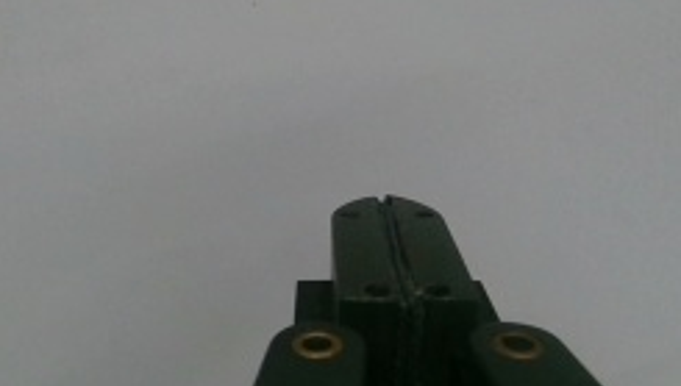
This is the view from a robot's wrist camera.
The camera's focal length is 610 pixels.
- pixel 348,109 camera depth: 201 millimetres.
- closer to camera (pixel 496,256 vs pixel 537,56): Pixel 496,256.
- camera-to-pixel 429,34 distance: 223 millimetres.
